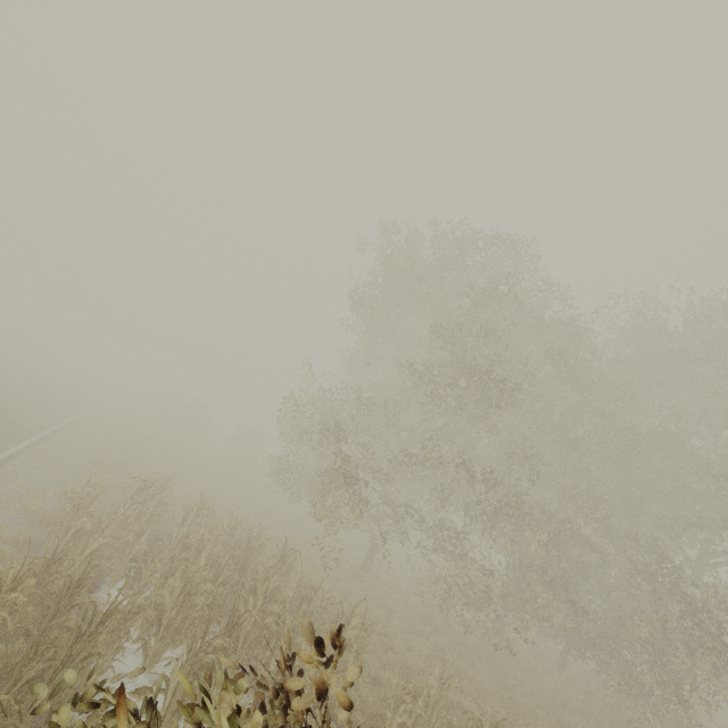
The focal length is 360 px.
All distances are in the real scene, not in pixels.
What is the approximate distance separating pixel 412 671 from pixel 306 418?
38.0 feet

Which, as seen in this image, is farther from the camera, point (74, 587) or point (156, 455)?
point (156, 455)

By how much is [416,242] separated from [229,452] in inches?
1037

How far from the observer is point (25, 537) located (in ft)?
26.9

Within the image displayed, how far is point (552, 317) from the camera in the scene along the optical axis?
17.4 m

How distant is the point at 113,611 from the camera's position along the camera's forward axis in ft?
17.4

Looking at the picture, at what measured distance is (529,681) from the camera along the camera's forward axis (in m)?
13.1

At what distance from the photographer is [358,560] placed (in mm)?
19109

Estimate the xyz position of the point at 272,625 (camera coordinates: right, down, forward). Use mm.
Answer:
(-1902, 5424, 7562)

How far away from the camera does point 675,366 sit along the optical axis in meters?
15.7

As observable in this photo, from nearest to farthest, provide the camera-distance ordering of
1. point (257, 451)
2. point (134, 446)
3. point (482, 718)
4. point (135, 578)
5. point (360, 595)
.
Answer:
1. point (135, 578)
2. point (482, 718)
3. point (360, 595)
4. point (134, 446)
5. point (257, 451)

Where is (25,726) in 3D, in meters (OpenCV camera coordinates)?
(-4.40, 4.71, 4.73)

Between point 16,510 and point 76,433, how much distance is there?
1141 cm

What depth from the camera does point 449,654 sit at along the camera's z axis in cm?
1259

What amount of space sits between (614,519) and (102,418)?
103ft

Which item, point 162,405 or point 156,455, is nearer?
point 156,455

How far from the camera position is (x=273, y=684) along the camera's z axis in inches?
230

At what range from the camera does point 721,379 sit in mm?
14180

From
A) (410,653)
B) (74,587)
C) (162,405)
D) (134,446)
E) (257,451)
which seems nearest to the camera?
(74,587)

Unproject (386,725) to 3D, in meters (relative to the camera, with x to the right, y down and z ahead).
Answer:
(0.43, 6.93, 6.98)

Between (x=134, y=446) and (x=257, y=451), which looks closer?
(x=134, y=446)
